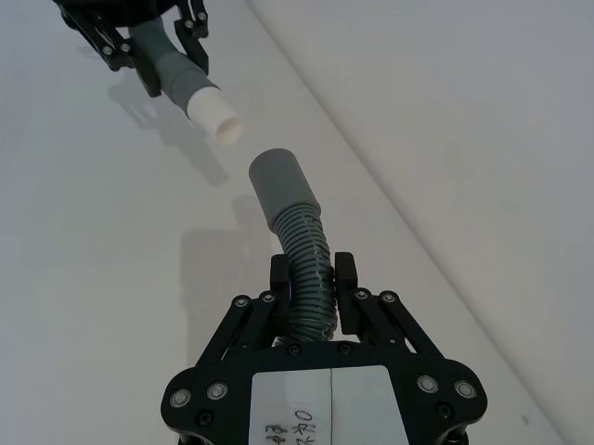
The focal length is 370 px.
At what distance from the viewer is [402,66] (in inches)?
14.78

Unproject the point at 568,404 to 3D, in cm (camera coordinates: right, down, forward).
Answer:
(25.4, 17.2, 34.1)

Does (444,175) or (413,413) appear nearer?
(413,413)

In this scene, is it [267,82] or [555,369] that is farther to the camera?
[267,82]

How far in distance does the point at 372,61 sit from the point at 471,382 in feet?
1.23

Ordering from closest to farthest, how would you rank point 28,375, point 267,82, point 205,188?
point 28,375 < point 205,188 < point 267,82

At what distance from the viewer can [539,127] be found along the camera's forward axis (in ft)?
0.96

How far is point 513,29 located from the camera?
0.943ft

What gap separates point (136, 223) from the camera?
281mm

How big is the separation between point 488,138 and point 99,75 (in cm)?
36.4

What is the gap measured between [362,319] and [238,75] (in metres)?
0.35

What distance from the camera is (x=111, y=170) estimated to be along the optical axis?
29.6 centimetres

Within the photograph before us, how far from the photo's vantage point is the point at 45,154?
11.10 inches

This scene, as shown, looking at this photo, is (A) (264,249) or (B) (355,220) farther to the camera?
(B) (355,220)

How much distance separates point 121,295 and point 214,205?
0.10 meters

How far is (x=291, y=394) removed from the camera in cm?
10.0

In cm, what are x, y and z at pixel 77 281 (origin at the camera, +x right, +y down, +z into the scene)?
(-15.0, 4.0, 24.6)

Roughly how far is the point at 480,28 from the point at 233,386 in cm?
34.0

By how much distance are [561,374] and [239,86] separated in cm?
43.3

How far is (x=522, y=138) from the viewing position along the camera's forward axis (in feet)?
1.00

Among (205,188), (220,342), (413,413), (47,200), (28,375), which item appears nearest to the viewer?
(413,413)

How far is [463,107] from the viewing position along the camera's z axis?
1.109 ft

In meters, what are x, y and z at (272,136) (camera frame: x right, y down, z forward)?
(-0.028, -0.090, 0.382)
